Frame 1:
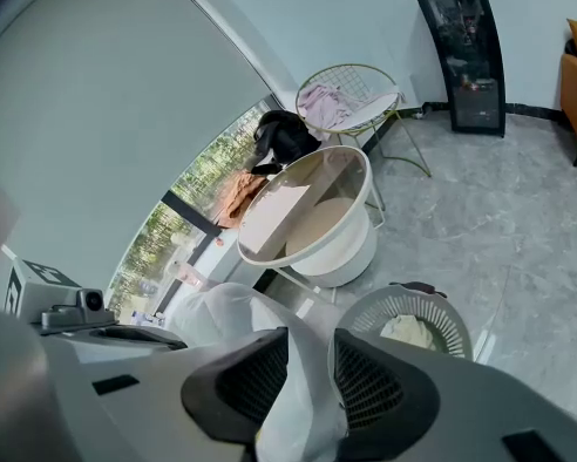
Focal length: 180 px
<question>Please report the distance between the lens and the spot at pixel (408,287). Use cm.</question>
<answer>38.8 centimeters</answer>
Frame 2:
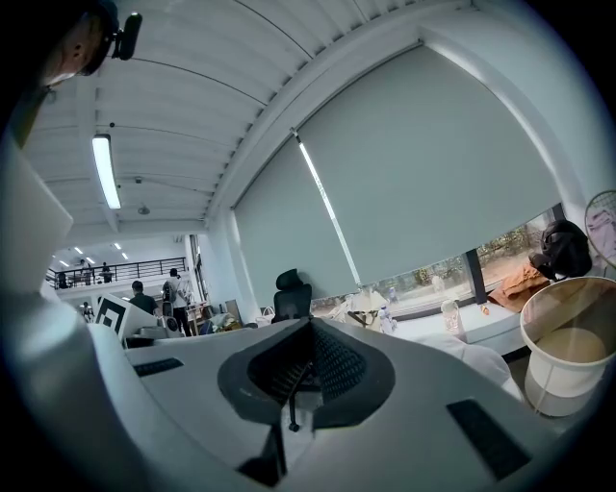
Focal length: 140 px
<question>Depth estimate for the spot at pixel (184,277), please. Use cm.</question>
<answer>495.8 centimeters</answer>
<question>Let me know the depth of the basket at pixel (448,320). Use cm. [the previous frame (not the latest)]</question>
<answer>30.7 centimeters</answer>
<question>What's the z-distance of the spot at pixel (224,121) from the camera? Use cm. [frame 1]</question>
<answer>92.3 centimeters</answer>
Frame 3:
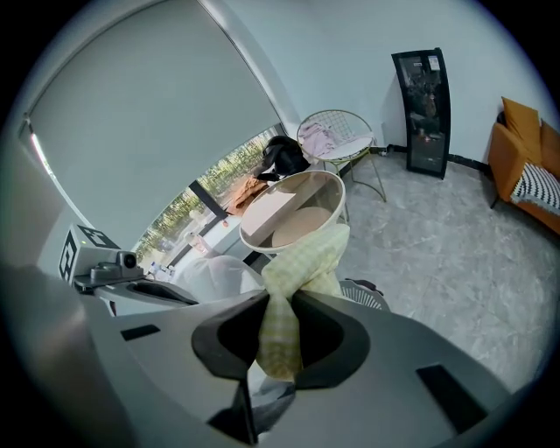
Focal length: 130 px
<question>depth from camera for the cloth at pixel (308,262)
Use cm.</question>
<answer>10.2 centimeters</answer>
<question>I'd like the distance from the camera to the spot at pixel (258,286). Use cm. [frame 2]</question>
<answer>206.8 centimeters</answer>
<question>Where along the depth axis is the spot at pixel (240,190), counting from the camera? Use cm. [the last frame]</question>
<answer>101.5 centimeters</answer>
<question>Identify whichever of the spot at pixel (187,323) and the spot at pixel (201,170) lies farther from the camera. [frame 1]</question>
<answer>the spot at pixel (201,170)</answer>
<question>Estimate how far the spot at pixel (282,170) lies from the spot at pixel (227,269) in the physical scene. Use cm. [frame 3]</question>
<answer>81.2 centimeters</answer>
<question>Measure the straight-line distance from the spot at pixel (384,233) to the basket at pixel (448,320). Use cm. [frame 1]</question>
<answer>56.5 centimeters</answer>
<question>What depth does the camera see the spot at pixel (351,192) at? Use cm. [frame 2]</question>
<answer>111.9 centimeters</answer>
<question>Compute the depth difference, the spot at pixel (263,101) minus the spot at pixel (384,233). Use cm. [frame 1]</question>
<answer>36.4 centimeters</answer>
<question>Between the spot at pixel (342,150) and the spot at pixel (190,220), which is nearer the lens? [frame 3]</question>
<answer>the spot at pixel (342,150)</answer>
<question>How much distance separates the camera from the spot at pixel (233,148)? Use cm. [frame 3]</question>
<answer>88.7 centimeters</answer>
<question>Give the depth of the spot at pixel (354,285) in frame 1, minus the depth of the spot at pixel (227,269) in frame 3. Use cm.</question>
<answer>11.6 centimeters</answer>
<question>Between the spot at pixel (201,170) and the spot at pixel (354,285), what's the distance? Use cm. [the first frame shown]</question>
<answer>122.8 centimeters</answer>
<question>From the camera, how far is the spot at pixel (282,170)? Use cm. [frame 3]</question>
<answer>100.1 centimeters</answer>
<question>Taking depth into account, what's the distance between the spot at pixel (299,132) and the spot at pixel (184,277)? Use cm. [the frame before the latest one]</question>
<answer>682.6 centimeters</answer>
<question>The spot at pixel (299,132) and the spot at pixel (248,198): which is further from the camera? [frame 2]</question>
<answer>the spot at pixel (248,198)</answer>
